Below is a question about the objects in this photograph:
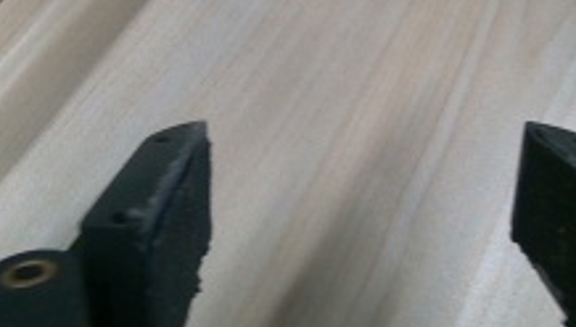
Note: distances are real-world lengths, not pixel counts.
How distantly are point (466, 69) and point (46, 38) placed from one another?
111mm

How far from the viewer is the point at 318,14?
0.15 meters

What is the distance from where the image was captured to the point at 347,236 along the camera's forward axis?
0.14 meters

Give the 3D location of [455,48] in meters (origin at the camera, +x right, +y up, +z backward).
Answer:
(0.047, 0.032, -0.156)

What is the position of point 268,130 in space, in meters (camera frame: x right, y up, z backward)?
(-0.005, 0.008, -0.145)

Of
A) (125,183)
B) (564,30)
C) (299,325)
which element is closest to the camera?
(125,183)

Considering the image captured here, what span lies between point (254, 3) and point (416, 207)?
0.07 meters

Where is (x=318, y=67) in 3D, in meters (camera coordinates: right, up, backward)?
(0.008, 0.026, -0.151)

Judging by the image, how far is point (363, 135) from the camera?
0.481 feet

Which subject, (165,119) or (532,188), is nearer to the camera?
(532,188)

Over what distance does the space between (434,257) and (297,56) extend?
0.204ft

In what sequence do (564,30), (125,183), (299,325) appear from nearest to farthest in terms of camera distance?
(125,183) → (299,325) → (564,30)

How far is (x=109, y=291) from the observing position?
68 mm

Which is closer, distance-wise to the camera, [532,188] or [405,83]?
[532,188]

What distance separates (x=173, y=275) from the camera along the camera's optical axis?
0.251 ft

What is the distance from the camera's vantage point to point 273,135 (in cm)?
14.5

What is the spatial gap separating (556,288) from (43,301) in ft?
0.24

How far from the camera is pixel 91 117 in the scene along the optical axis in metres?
0.14

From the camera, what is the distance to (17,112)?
0.462 ft

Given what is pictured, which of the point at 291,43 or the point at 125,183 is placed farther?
the point at 291,43

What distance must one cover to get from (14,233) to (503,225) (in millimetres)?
116

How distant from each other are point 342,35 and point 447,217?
5.6cm

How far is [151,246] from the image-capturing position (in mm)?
68
